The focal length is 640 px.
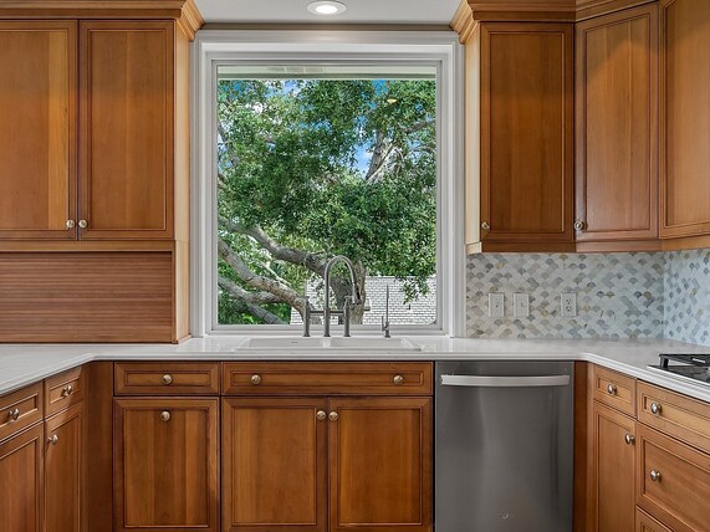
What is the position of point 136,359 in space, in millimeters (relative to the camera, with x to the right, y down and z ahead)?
(-878, 377, 2548)

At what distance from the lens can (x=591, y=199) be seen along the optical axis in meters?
2.84

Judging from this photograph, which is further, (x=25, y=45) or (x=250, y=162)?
(x=250, y=162)

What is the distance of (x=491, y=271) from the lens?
10.4 feet

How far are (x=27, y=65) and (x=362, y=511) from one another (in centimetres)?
238

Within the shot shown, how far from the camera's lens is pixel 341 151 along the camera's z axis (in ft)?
10.8

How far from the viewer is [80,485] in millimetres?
2471

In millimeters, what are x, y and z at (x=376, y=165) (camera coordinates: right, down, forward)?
(109, -517, 3317)

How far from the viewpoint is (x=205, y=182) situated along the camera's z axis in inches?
127

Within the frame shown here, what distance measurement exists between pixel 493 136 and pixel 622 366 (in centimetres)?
115

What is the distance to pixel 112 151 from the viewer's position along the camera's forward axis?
2.80 meters

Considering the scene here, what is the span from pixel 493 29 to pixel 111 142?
177 centimetres

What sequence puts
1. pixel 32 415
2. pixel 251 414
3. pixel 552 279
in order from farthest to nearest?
pixel 552 279 > pixel 251 414 > pixel 32 415

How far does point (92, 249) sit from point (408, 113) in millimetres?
1684

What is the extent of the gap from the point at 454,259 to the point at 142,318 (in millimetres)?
1513

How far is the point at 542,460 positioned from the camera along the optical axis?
261 cm

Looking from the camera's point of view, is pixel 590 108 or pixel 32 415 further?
pixel 590 108

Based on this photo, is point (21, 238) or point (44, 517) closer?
point (44, 517)

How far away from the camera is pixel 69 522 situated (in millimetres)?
2377

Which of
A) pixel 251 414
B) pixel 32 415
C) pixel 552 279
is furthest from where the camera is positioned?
pixel 552 279

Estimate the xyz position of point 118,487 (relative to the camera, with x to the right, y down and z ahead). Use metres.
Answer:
(-0.95, 0.89, 2.55)

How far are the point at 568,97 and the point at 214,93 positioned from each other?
1.71m

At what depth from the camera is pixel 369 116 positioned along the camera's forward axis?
331 centimetres
